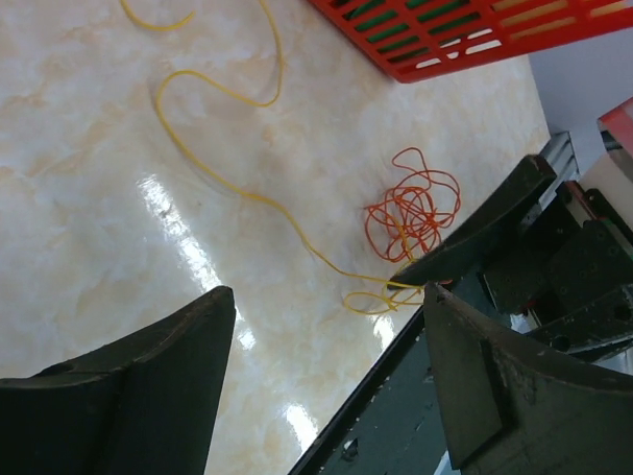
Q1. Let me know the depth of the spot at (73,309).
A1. Roughly 20.7cm.

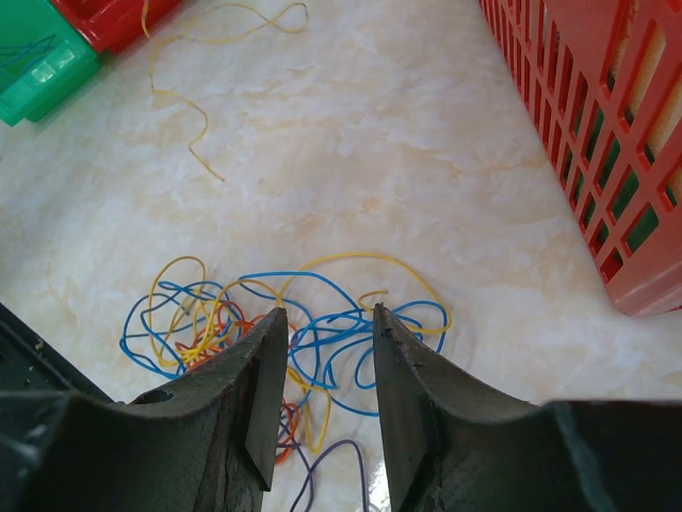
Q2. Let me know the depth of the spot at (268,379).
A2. Roughly 9.9cm.

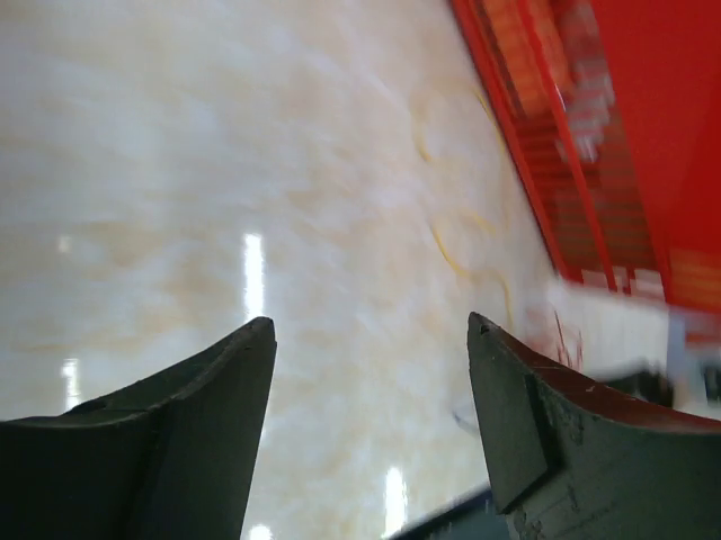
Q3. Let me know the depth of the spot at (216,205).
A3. Roughly 25.3cm.

